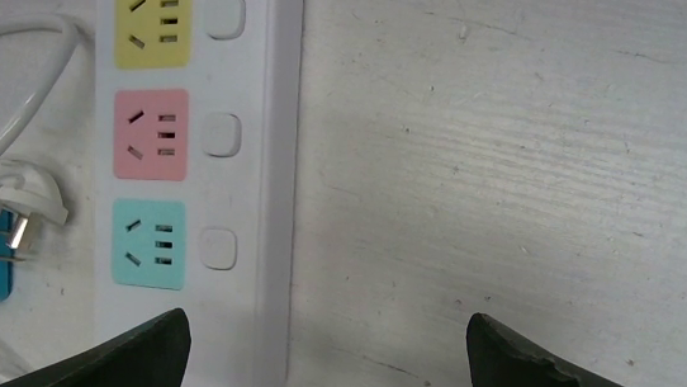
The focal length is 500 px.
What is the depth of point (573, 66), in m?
0.172
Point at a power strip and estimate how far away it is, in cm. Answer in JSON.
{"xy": [199, 33], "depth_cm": 17.9}
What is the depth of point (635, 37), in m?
0.165
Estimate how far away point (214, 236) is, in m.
0.185
